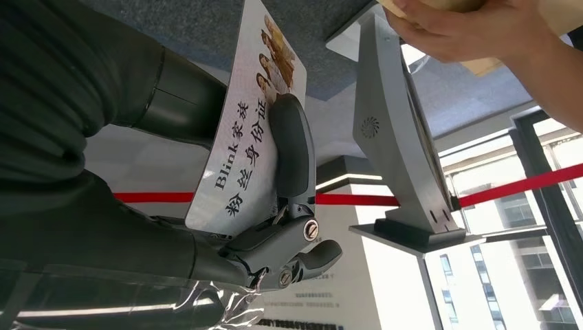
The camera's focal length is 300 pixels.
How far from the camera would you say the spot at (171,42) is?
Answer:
133.7 centimetres
